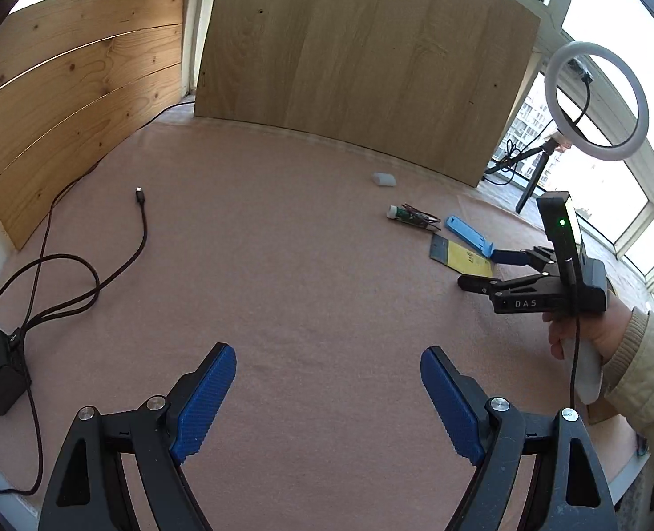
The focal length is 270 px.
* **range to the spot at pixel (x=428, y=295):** 26.4 centimeters
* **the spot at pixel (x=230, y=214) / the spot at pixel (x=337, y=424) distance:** 22.2 centimeters
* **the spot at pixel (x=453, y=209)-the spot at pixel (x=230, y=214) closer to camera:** the spot at pixel (x=230, y=214)
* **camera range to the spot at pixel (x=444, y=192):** 41.6 centimeters
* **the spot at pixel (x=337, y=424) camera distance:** 16.9 centimeters
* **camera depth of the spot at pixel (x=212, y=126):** 39.4 centimeters
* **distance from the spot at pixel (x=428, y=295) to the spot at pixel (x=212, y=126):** 41.9 centimeters
